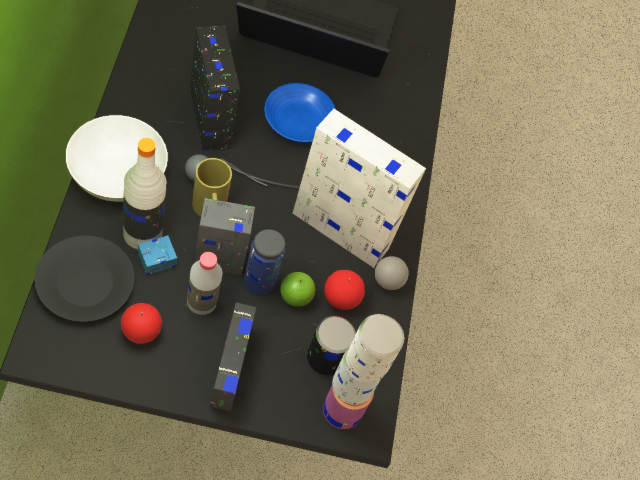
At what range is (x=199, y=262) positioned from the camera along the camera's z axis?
181.5 cm

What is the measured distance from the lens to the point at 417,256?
2.070 m

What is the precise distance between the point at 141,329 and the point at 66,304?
0.165 metres

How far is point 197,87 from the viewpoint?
81.92 inches

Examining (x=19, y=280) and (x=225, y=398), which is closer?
(x=225, y=398)

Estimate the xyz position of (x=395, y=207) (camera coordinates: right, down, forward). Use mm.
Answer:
(138, -60, 1851)

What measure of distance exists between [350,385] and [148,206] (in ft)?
1.618

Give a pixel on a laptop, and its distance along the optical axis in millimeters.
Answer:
[321, 42], 2153 millimeters

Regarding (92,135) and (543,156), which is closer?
(92,135)

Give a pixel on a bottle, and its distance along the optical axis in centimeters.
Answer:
[144, 197], 180.9 centimeters

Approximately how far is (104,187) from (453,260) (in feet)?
4.295

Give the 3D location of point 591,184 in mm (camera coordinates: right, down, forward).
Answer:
(874, -179, 3255)

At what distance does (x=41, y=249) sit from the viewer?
8.597ft

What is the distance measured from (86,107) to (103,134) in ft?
2.456

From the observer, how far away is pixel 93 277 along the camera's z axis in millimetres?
1917

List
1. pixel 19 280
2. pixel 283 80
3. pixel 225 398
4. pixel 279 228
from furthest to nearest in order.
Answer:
1. pixel 19 280
2. pixel 283 80
3. pixel 279 228
4. pixel 225 398

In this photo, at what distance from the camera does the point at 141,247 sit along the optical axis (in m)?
1.931

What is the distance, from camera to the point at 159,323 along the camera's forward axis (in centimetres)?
184.3

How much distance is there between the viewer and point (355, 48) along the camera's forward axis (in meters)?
2.122
